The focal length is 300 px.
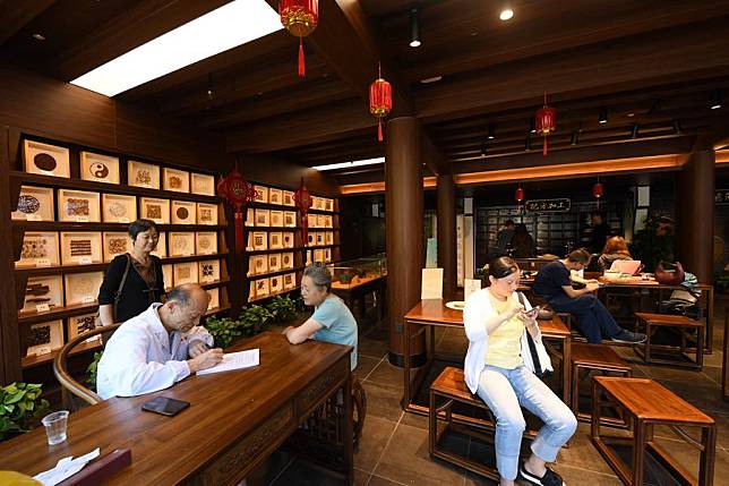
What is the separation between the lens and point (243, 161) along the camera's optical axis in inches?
193

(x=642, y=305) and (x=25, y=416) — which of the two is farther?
(x=642, y=305)

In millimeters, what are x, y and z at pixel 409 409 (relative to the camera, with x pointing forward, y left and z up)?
(2604, -386, -1435)

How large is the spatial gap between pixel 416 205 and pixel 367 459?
245 cm

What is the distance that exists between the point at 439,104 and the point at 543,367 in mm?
2796

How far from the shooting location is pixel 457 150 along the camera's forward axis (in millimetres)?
5957

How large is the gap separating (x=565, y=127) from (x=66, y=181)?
6319 millimetres

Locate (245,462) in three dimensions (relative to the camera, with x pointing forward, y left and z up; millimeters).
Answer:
(1071, 424, -779)

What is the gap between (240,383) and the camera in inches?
52.2

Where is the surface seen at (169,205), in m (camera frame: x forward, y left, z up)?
(3.87, 2.51, 0.48)

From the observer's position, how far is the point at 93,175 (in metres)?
3.13

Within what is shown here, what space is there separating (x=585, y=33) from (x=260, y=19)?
8.21 ft

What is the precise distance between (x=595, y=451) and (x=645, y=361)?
2.04m

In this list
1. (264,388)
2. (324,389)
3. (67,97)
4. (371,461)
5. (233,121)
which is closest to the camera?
(264,388)

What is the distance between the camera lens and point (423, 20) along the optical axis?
2.39m

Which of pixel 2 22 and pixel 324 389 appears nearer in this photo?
pixel 324 389

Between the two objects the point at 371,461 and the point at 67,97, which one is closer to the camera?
the point at 371,461

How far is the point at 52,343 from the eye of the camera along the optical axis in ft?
9.53

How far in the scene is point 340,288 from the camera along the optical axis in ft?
14.9

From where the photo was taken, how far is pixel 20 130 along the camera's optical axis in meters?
2.57

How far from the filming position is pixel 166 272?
3857 mm

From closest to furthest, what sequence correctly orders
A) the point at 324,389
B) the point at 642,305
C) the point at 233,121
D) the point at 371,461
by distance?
the point at 324,389 < the point at 371,461 < the point at 233,121 < the point at 642,305

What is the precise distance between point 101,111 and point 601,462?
17.3 ft
